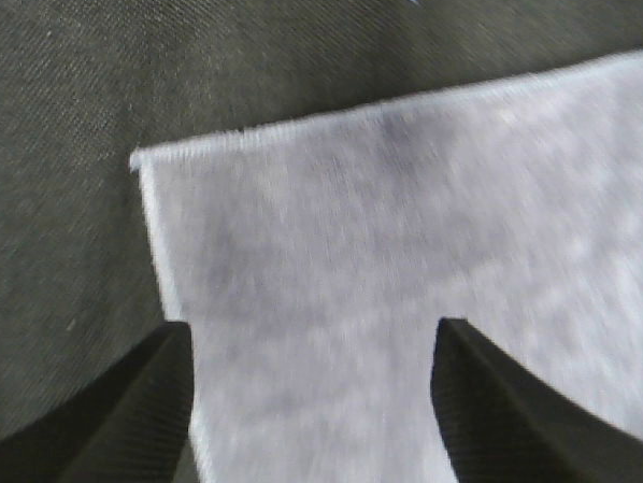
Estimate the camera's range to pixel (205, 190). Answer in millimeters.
200
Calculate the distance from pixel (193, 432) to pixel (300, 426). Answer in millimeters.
40
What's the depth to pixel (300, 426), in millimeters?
206
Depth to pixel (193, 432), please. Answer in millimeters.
203
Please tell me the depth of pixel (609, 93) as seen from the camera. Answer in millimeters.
211
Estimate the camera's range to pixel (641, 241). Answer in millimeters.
215
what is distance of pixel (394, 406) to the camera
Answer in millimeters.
208
